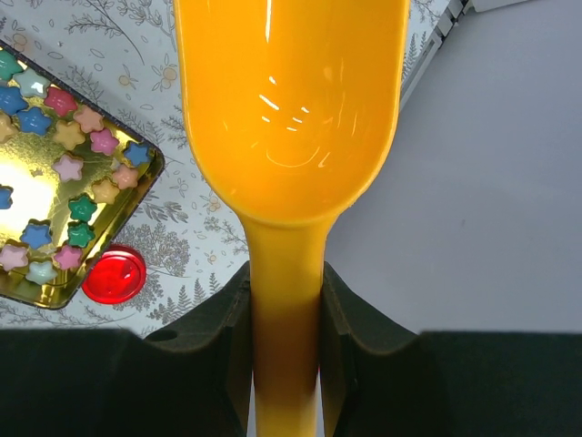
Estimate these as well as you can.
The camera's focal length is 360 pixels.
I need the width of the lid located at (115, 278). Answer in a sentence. To fit around the lid located at (115, 278), the fingers should spread 5.3 cm.
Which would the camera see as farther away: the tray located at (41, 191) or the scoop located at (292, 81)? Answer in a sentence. Of the tray located at (41, 191) and the scoop located at (292, 81), the more distant from the viewpoint is the tray.
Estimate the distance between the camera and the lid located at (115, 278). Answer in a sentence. In camera coordinates, the lid located at (115, 278) has a depth of 36.8 cm.
